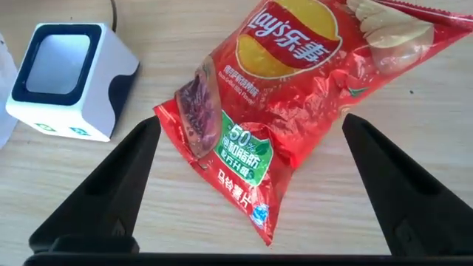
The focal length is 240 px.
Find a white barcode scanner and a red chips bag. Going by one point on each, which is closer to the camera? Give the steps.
White barcode scanner: at (63, 74), depth ≈ 24.7 cm
Red chips bag: at (281, 111), depth ≈ 17.1 cm
Compare the depths: 17.1 < 24.7
Answer: red chips bag
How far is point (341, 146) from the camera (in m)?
0.232
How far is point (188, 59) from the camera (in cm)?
30.1
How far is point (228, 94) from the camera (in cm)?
19.3
